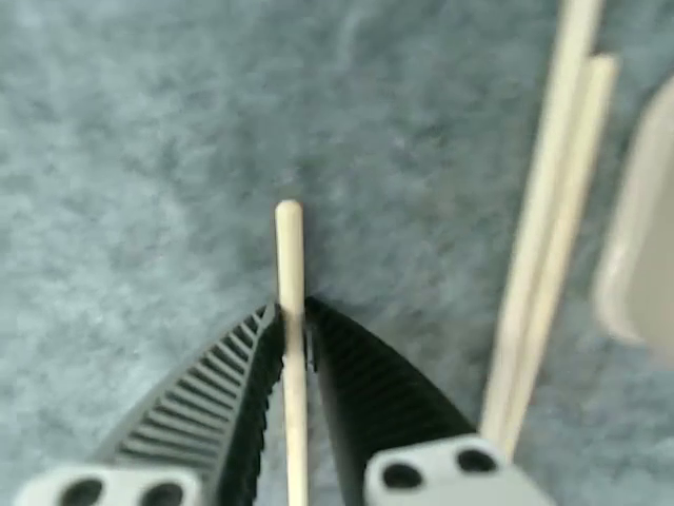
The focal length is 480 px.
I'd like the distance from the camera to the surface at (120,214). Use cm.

Roughly 11.9 cm.

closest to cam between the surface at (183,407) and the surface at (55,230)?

The surface at (183,407) is in front.

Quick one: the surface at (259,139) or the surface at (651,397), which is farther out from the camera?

The surface at (651,397) is more distant.

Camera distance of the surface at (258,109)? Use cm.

The camera is 10.8 cm from the surface at (258,109).

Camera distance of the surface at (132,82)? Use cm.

Looks like 10.4 cm.

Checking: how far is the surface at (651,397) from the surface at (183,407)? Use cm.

It's about 14.2 cm.

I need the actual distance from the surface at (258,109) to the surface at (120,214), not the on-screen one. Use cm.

roughly 4.4 cm

